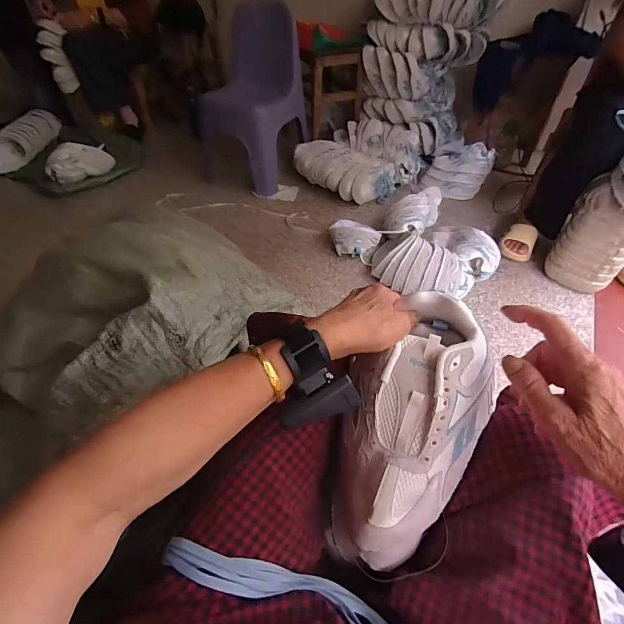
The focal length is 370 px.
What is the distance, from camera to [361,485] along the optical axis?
1.190ft

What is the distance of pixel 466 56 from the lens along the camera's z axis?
1.487 meters

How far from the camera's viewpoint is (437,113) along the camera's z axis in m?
1.624

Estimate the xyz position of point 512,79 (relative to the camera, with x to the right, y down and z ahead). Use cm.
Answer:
(79.2, -92.0, 145.2)

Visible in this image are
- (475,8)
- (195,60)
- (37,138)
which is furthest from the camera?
(195,60)

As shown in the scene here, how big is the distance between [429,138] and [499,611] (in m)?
1.693

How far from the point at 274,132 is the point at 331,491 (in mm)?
1341

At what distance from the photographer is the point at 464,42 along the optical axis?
1.427 meters

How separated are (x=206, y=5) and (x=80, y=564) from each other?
266.2 centimetres

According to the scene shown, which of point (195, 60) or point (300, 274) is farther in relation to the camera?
point (195, 60)

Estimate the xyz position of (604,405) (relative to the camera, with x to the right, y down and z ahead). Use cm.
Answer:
(20.5, 6.5, 25.7)

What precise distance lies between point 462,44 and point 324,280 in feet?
3.700

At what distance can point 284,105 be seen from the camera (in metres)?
1.432

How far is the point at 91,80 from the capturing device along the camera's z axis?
174.0 cm

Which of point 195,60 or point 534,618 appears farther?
point 195,60

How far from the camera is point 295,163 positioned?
5.039 feet

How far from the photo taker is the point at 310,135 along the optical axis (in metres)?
1.649

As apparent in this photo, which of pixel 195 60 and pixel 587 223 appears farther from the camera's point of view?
pixel 195 60

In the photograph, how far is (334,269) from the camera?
1186 millimetres

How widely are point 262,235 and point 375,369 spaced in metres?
1.059

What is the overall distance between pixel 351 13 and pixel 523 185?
953 millimetres

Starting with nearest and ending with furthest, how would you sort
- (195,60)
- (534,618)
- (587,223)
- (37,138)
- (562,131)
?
(534,618), (587,223), (562,131), (37,138), (195,60)

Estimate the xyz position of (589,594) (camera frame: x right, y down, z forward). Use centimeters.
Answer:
(21.9, 22.3, 29.1)
